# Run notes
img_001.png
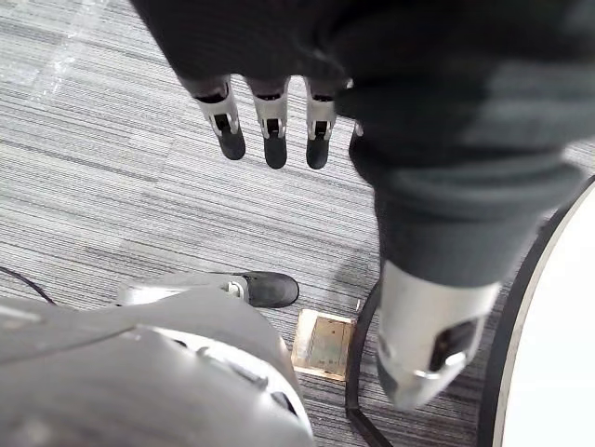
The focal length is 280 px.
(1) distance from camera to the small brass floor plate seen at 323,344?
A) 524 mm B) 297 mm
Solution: A
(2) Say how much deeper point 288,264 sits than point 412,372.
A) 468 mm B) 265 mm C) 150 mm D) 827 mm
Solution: A
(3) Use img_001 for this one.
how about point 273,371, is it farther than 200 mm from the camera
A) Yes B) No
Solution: B
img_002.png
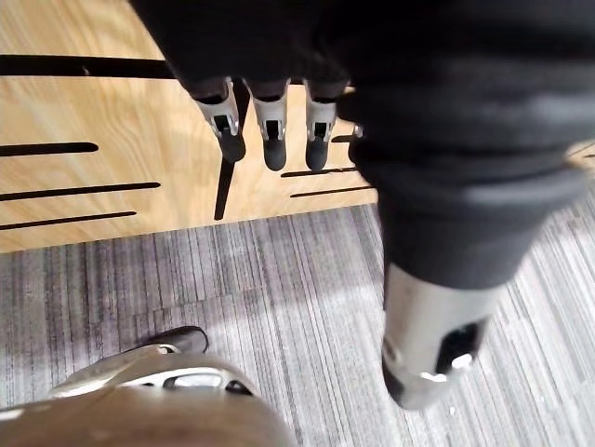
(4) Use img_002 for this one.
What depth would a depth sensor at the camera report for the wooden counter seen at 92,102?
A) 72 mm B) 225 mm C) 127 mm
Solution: B
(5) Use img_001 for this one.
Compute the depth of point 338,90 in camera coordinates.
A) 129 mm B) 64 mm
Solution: B
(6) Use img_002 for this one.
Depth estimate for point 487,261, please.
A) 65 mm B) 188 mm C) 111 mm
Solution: A
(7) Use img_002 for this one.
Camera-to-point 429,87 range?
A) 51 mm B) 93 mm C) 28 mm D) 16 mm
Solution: A
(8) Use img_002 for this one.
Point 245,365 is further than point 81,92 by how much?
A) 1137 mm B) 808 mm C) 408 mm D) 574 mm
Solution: C
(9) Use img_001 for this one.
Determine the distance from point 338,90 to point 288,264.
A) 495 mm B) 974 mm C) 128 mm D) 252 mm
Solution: A
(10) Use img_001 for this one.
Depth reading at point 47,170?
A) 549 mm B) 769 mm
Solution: A
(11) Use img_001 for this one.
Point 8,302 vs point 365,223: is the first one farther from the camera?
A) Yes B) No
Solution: B
